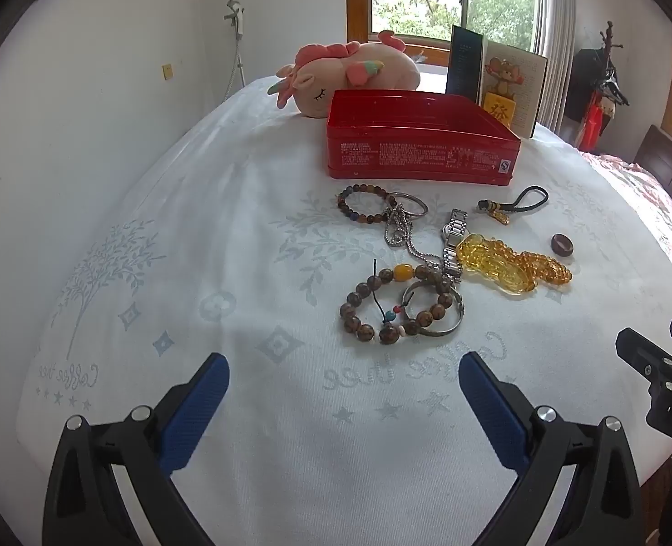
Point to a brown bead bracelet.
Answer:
(388, 304)

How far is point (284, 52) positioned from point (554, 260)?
6.330ft

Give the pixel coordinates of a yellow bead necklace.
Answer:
[511,267]

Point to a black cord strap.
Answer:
(520, 204)

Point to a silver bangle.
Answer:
(462, 311)

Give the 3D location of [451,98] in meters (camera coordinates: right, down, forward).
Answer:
(0.213, -0.330, 0.419)

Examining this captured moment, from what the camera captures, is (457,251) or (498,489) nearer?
(498,489)

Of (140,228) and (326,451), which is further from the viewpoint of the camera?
(140,228)

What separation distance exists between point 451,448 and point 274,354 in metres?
0.131

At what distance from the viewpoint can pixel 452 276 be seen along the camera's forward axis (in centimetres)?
21.5

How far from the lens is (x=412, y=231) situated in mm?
259

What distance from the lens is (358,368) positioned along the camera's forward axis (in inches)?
6.86

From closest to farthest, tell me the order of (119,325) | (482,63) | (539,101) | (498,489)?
(498,489) → (119,325) → (482,63) → (539,101)

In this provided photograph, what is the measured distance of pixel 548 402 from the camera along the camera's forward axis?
0.448 ft

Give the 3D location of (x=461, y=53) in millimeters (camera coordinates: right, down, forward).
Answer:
(231, -416, 363)

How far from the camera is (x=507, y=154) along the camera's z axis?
0.280 meters

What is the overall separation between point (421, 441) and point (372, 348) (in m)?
0.071

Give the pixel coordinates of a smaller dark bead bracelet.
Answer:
(361, 204)

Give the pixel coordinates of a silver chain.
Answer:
(399,226)

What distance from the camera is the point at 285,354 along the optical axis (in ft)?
0.603

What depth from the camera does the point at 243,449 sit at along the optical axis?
14.0 centimetres

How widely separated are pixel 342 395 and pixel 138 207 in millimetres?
406

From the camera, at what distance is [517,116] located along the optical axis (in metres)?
0.450
